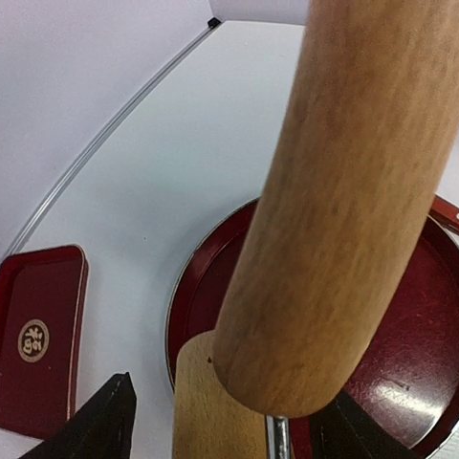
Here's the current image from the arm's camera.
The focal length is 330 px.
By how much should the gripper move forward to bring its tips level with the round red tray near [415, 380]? Looking down the gripper's axis, the fingertips are behind the round red tray by 0.090 m.
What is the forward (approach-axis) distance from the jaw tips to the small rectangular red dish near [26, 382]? In the pointing direction, the distance still to close between the jaws and the small rectangular red dish is 0.136 m.
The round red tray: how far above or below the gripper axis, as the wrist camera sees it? Seen from the wrist camera, the round red tray sits off the gripper axis vertically, at 0.140 m down.
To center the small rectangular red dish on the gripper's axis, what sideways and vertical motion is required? In the plane normal to the approach direction, the tool must move to align with the small rectangular red dish by 0.242 m left and 0.222 m down.
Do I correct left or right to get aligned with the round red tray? The round red tray is positioned to the gripper's right.
